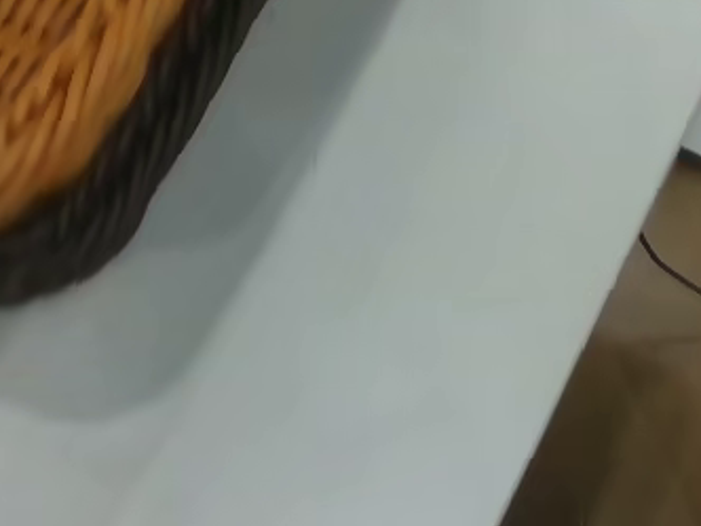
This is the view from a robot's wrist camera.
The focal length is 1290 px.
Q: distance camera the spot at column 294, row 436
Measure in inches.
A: 15.2 in.
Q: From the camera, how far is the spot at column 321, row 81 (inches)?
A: Estimated at 16.4 in.
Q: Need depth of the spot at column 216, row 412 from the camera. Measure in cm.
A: About 39.1 cm from the camera.
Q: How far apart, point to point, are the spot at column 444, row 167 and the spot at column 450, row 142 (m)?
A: Roughly 0.009 m.
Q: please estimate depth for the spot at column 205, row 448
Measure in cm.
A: I'd say 38.8 cm.
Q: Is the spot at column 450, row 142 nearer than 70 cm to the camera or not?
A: yes
